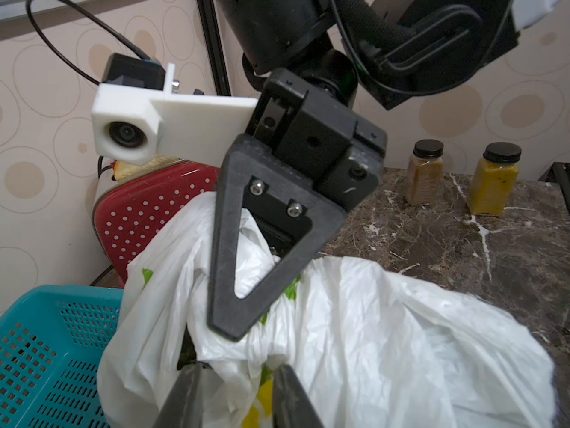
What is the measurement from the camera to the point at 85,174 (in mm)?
503

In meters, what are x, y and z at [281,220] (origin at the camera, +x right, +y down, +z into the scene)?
(-0.003, 0.003, 0.149)

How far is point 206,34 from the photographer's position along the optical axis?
2.400 ft

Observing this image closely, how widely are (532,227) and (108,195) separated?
25.61 inches

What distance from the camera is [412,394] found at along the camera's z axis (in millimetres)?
106

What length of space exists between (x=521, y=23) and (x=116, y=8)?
0.621 meters

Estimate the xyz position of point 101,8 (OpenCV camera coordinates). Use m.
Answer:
(-0.339, -0.356, 0.482)

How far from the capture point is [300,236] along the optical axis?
0.498 ft

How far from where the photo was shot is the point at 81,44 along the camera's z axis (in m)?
0.462

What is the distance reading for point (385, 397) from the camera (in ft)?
0.349

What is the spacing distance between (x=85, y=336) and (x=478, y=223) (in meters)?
0.650

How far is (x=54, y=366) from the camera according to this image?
14.56 inches

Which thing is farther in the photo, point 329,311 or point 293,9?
point 293,9

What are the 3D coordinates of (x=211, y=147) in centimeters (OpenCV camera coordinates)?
(-4.5, -3.7, 16.8)

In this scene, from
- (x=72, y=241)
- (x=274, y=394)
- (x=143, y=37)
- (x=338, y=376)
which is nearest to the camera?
(x=274, y=394)

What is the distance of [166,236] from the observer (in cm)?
14.2

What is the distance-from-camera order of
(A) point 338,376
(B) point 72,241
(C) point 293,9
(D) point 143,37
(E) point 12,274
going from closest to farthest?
(A) point 338,376
(C) point 293,9
(E) point 12,274
(B) point 72,241
(D) point 143,37

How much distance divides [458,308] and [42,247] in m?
0.597

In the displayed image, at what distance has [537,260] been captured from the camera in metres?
0.475

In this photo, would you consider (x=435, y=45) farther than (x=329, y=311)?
Yes

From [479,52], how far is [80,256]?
2.086 ft

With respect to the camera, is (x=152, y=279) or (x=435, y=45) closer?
(x=152, y=279)

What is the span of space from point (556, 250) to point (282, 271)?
523mm
